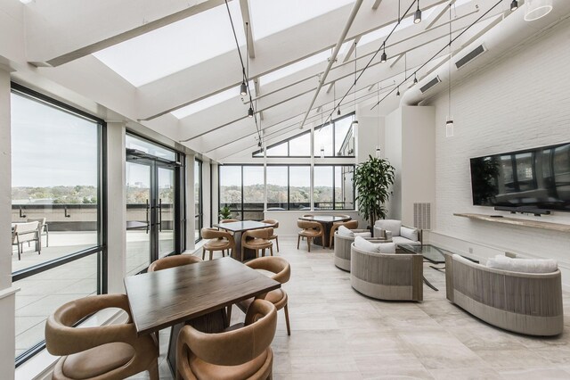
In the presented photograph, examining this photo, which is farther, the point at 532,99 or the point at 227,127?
the point at 227,127

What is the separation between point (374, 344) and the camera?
8.23 ft

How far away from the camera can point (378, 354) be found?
93.0 inches

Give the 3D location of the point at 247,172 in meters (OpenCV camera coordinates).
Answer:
(-1.39, -0.64, 8.88)

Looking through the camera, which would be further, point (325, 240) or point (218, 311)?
point (325, 240)

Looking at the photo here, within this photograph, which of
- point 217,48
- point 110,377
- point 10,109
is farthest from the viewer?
point 217,48

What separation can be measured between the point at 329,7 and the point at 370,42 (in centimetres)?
171

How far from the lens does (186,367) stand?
59.9 inches

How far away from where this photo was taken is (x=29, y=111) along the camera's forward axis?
221 cm

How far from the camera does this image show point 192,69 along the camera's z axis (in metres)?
3.06

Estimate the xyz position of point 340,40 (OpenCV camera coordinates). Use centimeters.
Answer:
(64, -171, 277)

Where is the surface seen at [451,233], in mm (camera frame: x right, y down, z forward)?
(4131, 1069, 5965)

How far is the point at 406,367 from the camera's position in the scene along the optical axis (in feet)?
7.16

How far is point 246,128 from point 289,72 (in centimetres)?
203

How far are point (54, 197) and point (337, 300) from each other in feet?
12.0

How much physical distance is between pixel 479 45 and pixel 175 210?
683 cm

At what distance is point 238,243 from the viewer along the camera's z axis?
5.28 meters

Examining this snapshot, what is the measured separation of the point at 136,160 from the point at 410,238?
18.0 ft

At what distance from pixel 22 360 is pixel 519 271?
16.0 feet

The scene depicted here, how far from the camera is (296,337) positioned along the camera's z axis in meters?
2.64

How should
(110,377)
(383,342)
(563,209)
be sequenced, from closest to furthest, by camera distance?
(110,377)
(383,342)
(563,209)

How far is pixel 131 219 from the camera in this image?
155 inches

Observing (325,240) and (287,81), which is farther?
(325,240)
